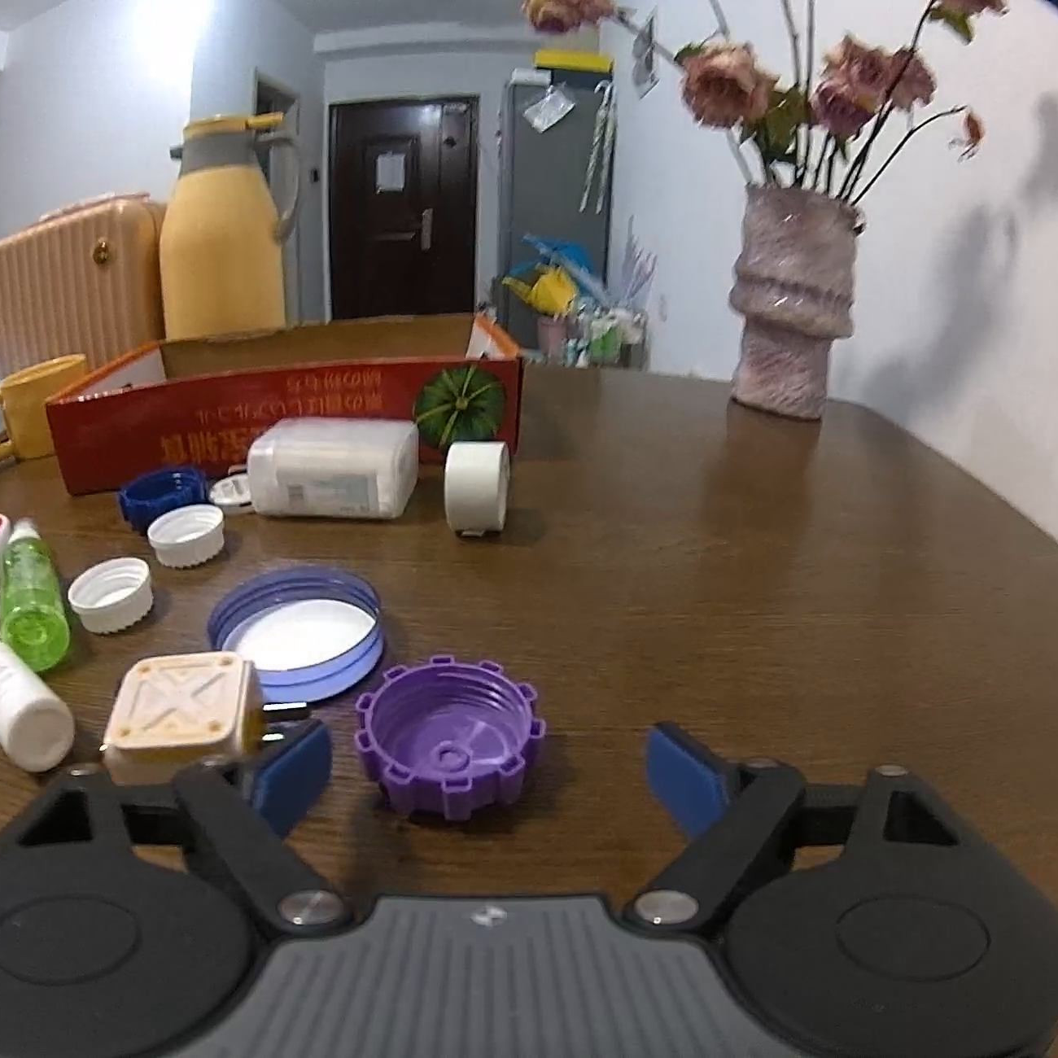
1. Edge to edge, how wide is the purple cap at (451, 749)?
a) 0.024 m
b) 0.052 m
b
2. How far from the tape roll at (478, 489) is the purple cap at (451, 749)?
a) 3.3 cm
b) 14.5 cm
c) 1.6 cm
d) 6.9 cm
b
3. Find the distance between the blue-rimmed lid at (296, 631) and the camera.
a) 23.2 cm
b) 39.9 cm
a
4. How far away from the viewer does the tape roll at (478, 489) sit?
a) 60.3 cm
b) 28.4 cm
b
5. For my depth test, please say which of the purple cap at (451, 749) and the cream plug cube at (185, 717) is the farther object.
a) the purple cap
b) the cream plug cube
a
